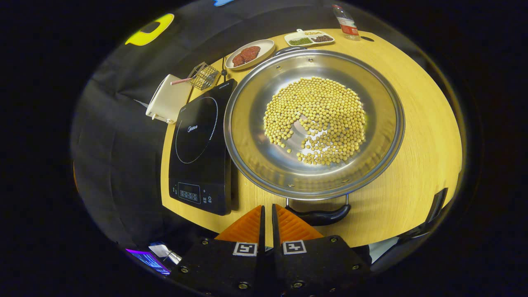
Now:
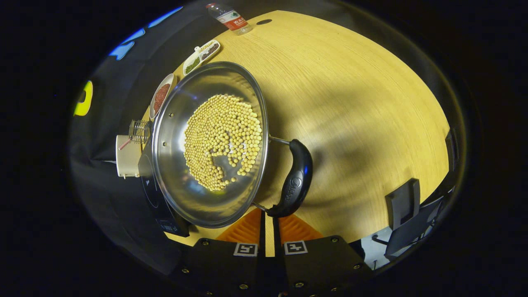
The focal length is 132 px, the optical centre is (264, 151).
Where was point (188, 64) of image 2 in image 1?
[291, 39]
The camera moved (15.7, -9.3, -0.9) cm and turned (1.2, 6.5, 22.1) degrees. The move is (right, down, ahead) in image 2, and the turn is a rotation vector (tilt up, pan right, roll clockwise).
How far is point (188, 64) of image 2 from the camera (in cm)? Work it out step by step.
Match in image 1: (291, 39)
Lens distortion: too large to triangulate
Estimated depth ≈ 30.4 cm
